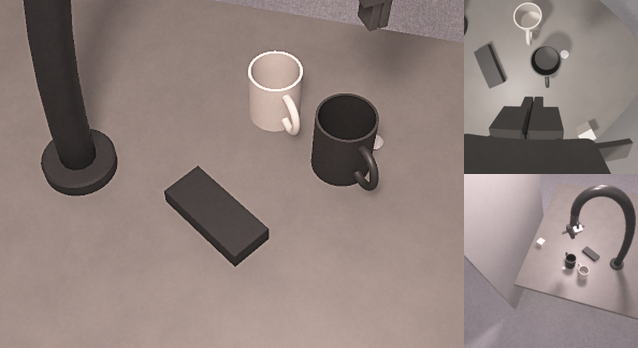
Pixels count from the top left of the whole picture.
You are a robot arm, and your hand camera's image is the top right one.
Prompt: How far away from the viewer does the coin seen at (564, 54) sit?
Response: It's about 36.7 centimeters away.

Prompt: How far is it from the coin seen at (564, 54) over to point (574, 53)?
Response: Just about 2.9 centimeters.

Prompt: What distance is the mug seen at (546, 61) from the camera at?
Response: The camera is 37.0 centimeters from the mug seen at (546, 61).

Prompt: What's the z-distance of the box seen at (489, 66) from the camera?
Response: Estimated at 35.1 centimeters.

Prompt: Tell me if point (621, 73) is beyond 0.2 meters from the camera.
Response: yep

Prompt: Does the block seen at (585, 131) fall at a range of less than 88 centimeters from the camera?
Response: yep

